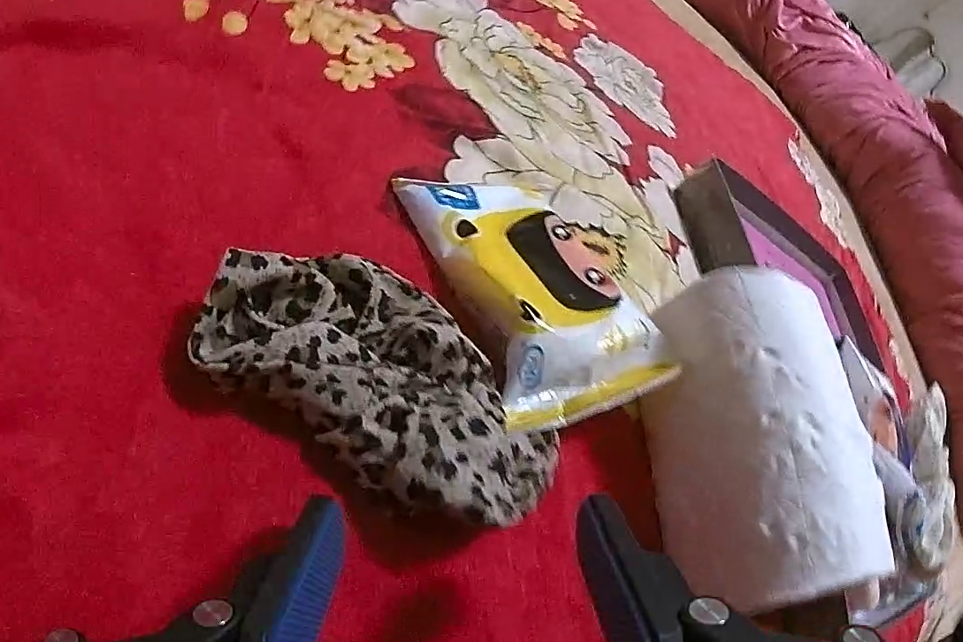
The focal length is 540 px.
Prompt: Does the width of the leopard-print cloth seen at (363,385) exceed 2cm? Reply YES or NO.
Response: YES

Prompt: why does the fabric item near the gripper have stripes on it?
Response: it's not striped, it has leopard spots

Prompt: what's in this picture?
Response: a gripper is over a red floral blanket with a leopard-print cloth item, a yellow and white cartoon packet, a white paper roll and a dark open box on it.

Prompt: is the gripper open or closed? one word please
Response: open

